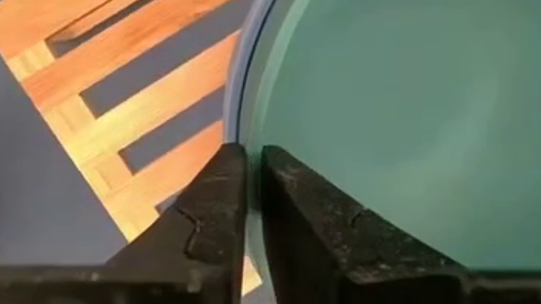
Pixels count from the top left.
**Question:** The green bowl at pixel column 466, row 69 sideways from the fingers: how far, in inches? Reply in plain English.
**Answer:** The sideways correction needed to align the end effector with the green bowl at pixel column 466, row 69 is 2.9 inches right.

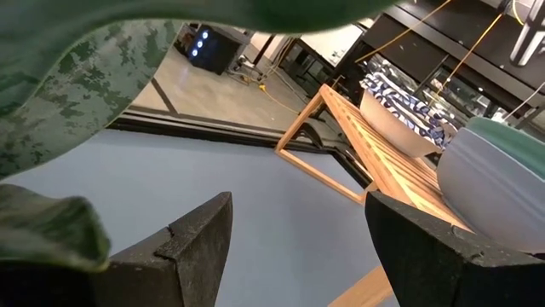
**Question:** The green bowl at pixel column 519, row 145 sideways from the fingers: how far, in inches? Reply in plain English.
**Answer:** The sideways correction needed to align the end effector with the green bowl at pixel column 519, row 145 is 7.8 inches right.

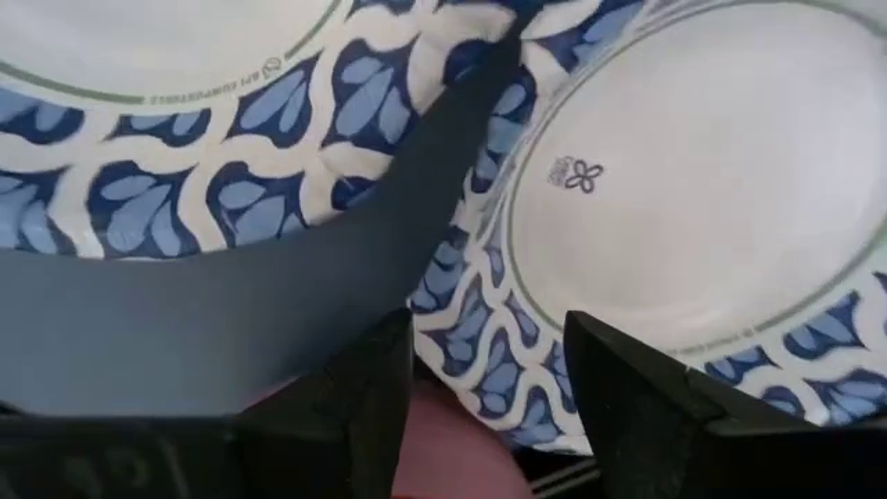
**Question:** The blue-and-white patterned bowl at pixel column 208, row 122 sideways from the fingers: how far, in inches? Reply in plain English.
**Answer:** The sideways correction needed to align the end effector with the blue-and-white patterned bowl at pixel column 208, row 122 is 2.5 inches left.

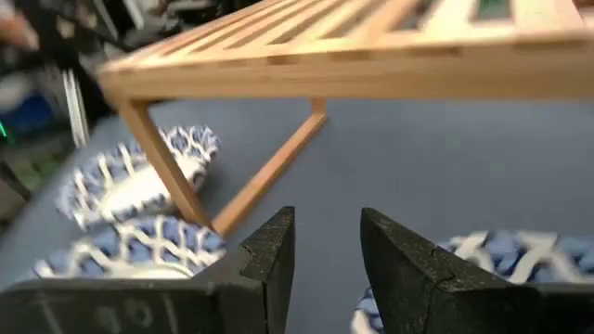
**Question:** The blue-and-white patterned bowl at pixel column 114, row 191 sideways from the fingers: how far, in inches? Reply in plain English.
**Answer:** The sideways correction needed to align the end effector with the blue-and-white patterned bowl at pixel column 114, row 191 is 9.1 inches left.

